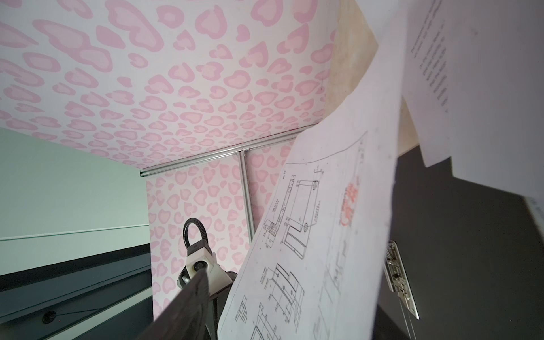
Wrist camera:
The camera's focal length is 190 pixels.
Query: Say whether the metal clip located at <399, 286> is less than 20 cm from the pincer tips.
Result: Nope
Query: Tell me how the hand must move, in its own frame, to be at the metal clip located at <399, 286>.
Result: Right 20.8 cm, down 20.3 cm, forward 12.9 cm
